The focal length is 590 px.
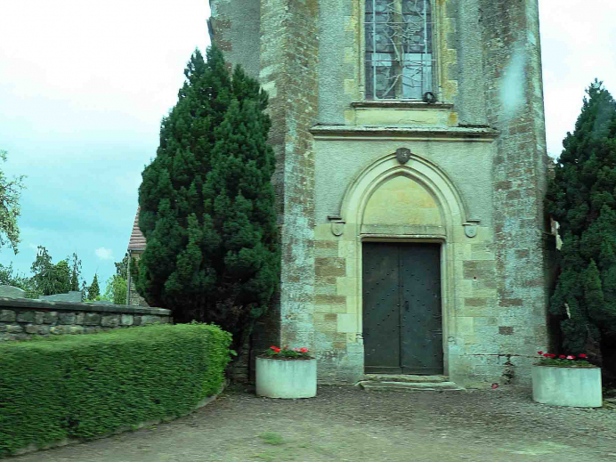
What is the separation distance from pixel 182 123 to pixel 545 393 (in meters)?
6.18

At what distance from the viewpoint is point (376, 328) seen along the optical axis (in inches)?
370

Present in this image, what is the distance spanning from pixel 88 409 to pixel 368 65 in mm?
7369

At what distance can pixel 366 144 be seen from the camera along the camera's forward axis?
9.72 metres

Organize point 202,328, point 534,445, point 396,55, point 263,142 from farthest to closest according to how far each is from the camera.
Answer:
point 396,55 > point 263,142 > point 202,328 > point 534,445

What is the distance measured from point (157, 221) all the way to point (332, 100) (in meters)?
3.76

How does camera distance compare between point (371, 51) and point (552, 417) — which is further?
point (371, 51)

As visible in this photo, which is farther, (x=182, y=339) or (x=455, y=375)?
(x=455, y=375)

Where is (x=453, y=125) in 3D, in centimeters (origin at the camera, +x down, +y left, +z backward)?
(-175, -243, -987)

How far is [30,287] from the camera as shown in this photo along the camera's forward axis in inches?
1568

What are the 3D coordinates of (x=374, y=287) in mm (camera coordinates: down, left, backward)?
(907, -1072, -9542)

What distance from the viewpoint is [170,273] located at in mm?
7886

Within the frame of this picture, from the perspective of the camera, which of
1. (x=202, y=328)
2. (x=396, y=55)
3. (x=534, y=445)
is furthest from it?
(x=396, y=55)

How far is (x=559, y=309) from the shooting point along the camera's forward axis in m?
8.75

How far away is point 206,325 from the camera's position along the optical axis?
24.2 feet

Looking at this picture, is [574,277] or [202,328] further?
[574,277]

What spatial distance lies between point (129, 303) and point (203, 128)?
26.7 ft

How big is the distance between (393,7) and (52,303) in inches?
297

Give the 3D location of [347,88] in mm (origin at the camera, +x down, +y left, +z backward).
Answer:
(-2411, -670, -9988)

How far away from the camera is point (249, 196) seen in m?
8.12

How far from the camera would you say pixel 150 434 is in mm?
5501

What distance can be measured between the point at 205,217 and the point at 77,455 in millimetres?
3690

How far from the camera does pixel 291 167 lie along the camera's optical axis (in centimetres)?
926
